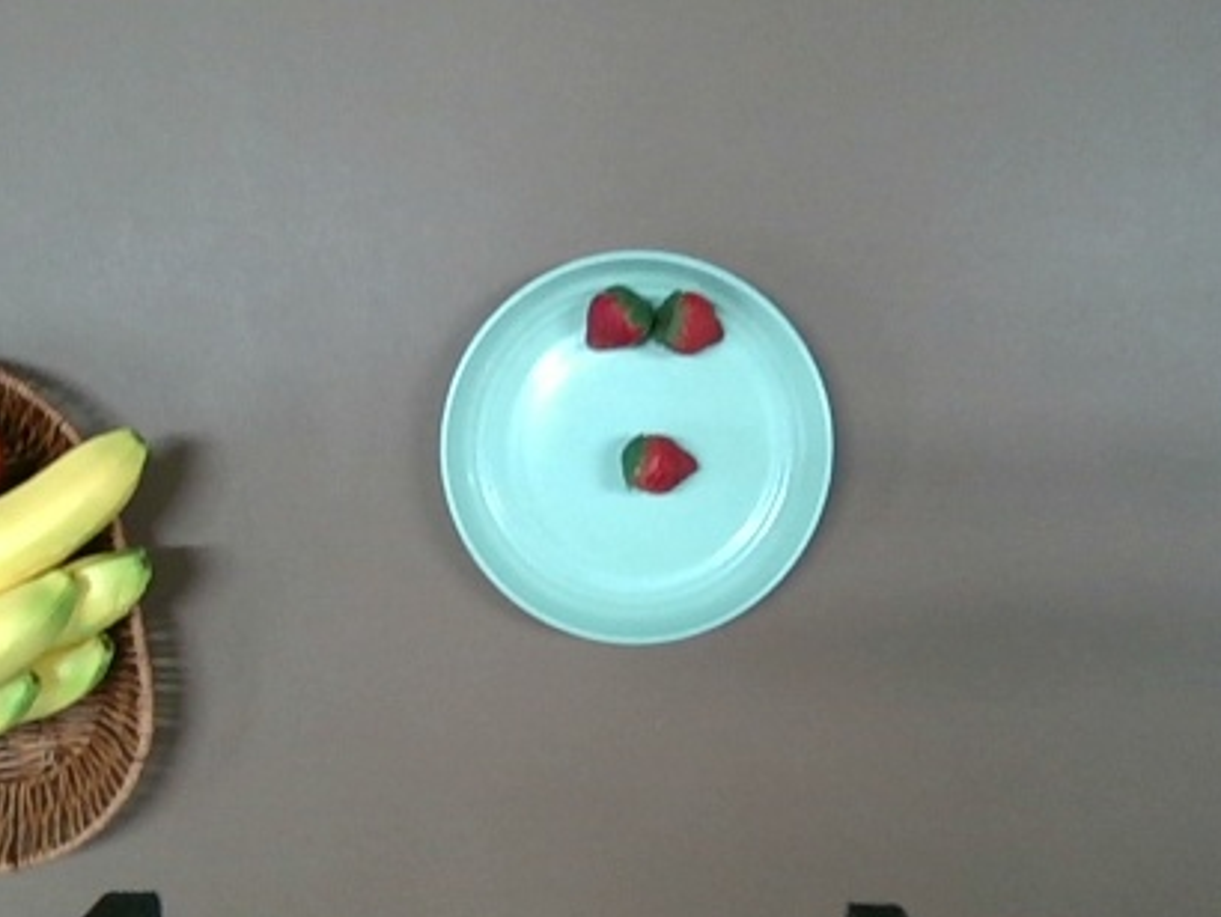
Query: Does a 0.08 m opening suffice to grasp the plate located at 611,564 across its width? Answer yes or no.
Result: No
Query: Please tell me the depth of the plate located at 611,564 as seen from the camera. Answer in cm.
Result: 61.4
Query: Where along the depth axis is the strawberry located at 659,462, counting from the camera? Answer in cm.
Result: 58.0
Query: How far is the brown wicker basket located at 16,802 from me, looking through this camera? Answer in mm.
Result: 634
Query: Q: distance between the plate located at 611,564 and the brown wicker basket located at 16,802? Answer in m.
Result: 0.355
